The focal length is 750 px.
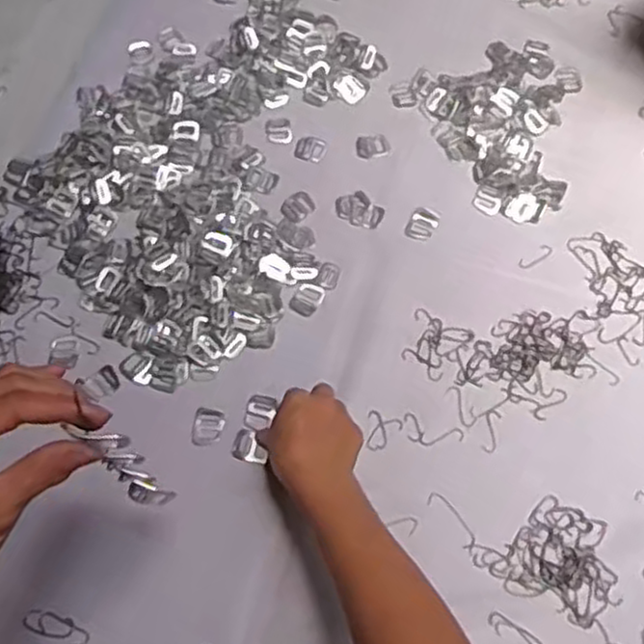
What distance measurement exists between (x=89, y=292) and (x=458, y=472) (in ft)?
1.254

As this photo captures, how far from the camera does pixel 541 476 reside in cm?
65.1

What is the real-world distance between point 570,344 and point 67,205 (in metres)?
0.511

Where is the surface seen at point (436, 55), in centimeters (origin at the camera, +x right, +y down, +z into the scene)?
(12.9, -30.0, 85.2)

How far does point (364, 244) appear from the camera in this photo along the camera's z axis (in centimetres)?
75.1

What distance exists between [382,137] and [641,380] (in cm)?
35.8

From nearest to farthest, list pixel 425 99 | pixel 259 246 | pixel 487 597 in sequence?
pixel 487 597 → pixel 259 246 → pixel 425 99

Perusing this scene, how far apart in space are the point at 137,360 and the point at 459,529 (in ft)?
1.060

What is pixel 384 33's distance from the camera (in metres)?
0.869

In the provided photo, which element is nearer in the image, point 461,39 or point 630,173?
point 630,173

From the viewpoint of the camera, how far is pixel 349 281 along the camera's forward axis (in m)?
0.732

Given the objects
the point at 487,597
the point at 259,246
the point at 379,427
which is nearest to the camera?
the point at 487,597

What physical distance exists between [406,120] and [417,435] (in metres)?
0.352

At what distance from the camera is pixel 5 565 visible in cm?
61.4

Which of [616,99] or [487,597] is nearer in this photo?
[487,597]

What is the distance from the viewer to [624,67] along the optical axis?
0.854 metres

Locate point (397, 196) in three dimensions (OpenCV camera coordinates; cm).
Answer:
(7.8, -12.9, 77.3)

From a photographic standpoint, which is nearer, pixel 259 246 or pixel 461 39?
pixel 259 246

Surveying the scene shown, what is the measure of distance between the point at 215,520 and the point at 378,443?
0.507 feet

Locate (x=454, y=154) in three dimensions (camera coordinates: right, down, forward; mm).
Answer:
(140, -176, 795)

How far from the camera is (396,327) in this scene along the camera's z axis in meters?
0.711

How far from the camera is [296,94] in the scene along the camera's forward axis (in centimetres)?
83.1

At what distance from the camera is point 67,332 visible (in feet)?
2.319
